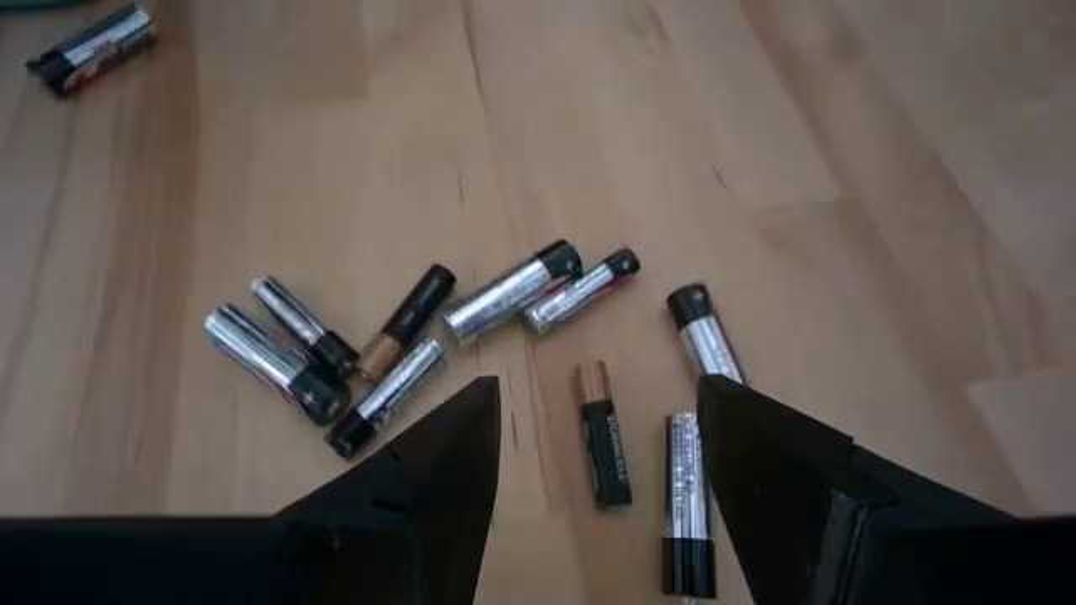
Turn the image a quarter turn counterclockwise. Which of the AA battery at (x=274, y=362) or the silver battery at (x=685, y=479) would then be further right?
the silver battery
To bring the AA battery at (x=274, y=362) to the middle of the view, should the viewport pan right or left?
left
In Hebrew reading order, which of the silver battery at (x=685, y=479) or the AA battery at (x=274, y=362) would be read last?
the AA battery
